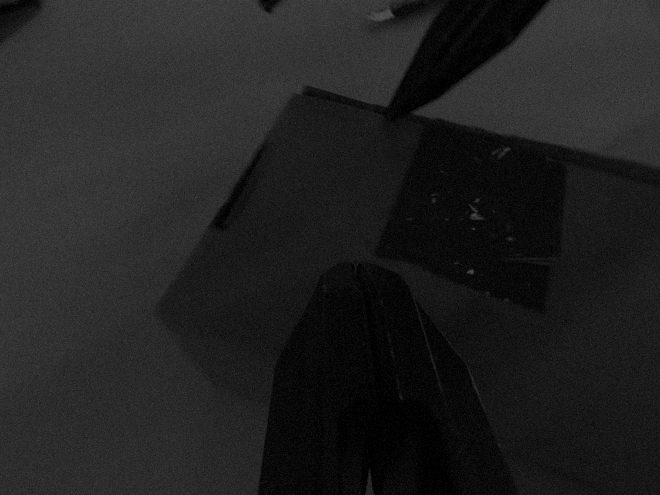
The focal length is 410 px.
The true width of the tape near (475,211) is 44 mm.
